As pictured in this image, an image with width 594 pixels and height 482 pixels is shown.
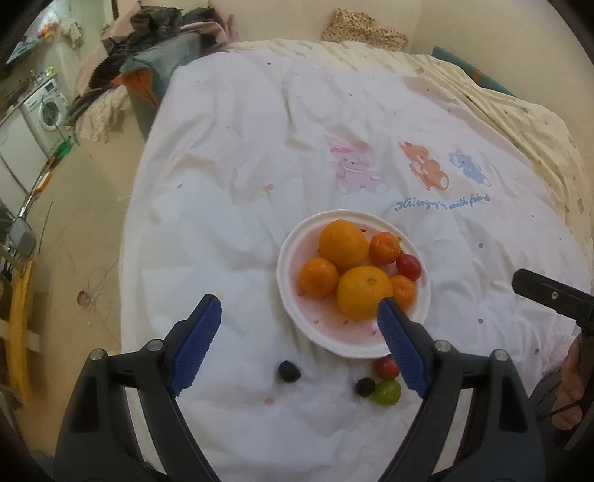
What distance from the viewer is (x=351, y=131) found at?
0.436 meters

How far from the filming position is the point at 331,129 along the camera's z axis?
0.433m

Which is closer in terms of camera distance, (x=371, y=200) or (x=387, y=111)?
(x=371, y=200)

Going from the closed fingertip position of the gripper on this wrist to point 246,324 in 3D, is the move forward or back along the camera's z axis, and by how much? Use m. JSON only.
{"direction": "forward", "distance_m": 0.098}

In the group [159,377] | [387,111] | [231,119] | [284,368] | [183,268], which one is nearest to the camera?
[159,377]

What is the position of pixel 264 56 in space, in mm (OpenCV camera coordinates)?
(-114, -613, 587)

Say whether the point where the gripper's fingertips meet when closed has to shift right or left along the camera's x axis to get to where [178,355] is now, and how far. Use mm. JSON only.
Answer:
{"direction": "left", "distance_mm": 42}

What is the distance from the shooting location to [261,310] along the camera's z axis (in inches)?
9.41

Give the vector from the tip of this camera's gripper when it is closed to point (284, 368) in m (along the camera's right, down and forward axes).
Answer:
(-0.014, 0.094, 0.069)

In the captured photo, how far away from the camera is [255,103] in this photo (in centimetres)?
44.3

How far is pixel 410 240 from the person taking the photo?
0.317 meters

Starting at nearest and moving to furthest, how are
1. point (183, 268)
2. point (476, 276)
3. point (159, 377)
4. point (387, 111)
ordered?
point (159, 377), point (183, 268), point (476, 276), point (387, 111)

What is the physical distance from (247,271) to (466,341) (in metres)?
0.312

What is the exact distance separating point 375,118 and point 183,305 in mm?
535

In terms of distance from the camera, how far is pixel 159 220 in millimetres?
274

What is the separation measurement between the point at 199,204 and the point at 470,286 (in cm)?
42.0

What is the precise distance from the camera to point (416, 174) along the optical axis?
1.273 ft

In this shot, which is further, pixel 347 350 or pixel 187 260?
pixel 187 260

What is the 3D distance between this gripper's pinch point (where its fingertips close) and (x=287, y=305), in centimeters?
10.3

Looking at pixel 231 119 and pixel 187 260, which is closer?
pixel 187 260

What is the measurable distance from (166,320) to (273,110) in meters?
0.439

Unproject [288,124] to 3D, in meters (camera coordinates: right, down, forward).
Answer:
(-0.020, -0.229, 0.420)

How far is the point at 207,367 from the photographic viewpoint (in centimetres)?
19.0

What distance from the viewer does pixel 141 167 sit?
11.76 inches

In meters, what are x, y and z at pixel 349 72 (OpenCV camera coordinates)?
(0.185, -0.605, 0.658)

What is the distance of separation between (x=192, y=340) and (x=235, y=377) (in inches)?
6.04

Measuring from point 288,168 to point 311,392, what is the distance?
0.316m
